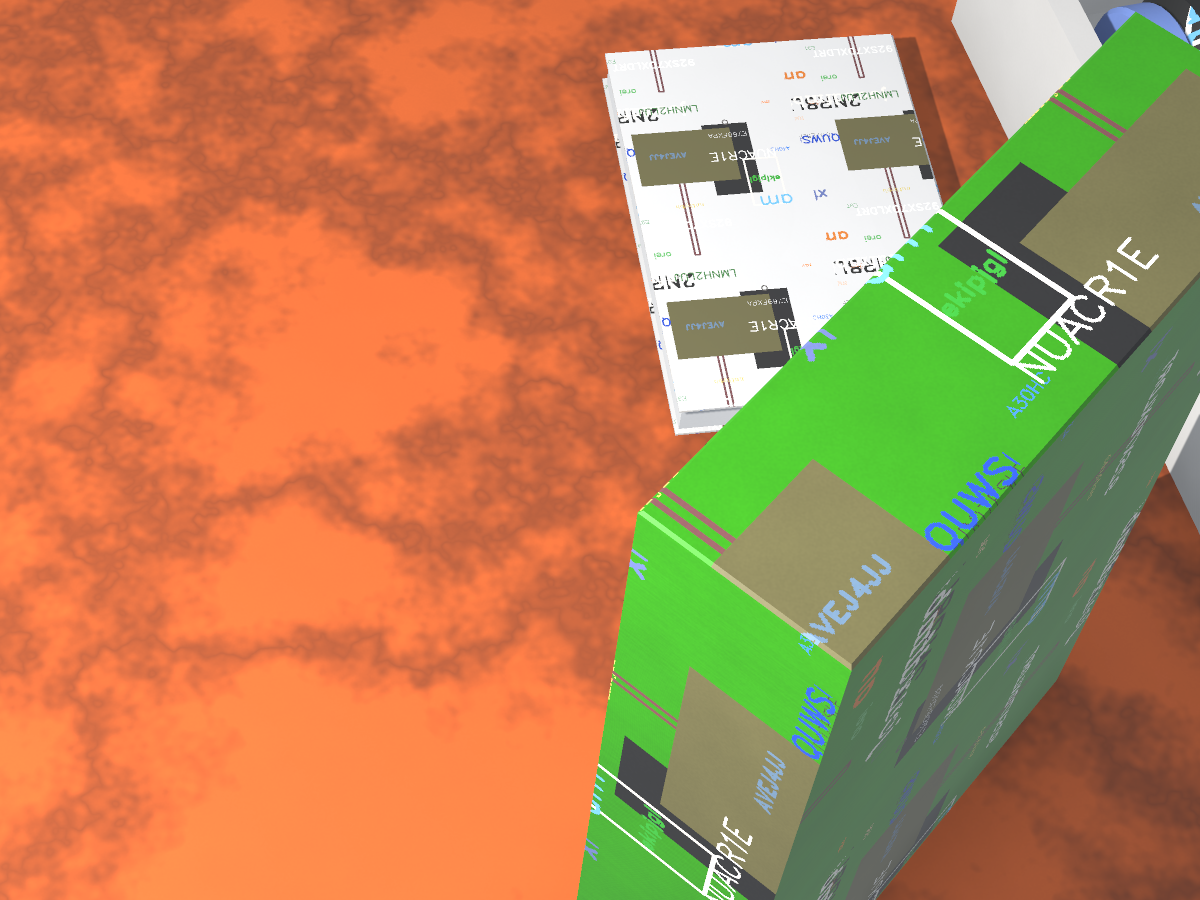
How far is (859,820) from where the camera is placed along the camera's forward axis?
61.9cm

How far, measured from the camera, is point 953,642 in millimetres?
568

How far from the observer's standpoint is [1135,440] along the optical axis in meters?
0.615

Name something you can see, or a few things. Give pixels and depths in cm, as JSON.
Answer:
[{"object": "book", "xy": [761, 199], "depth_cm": 89.7}]

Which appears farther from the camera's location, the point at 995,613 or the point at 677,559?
the point at 995,613

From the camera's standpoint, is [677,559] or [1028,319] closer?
[677,559]

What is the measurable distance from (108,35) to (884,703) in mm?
528

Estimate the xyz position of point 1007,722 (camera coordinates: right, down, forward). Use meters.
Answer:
(0.132, 0.088, 0.764)

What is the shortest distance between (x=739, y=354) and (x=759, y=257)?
0.150ft

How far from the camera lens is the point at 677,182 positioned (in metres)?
0.898

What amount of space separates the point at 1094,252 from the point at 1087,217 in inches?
0.40

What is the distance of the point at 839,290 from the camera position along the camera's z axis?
2.872 feet

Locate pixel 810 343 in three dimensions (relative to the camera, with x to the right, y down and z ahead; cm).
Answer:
(4.7, -2.4, 52.3)

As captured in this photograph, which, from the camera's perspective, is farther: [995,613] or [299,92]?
[299,92]

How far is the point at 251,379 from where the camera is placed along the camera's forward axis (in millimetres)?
854

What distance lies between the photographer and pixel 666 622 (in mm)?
521

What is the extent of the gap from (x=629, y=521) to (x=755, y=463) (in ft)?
1.081

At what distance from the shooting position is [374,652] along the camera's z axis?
797 mm
